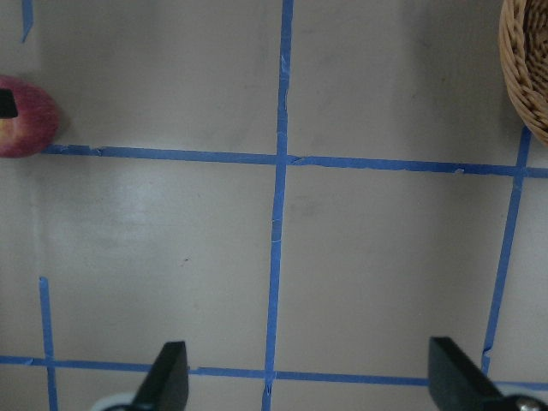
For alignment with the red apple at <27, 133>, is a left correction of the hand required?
yes
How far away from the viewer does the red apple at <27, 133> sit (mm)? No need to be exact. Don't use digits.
three hundred forty-two millimetres
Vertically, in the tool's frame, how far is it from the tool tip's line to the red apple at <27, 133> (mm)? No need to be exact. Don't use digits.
ninety-nine millimetres up
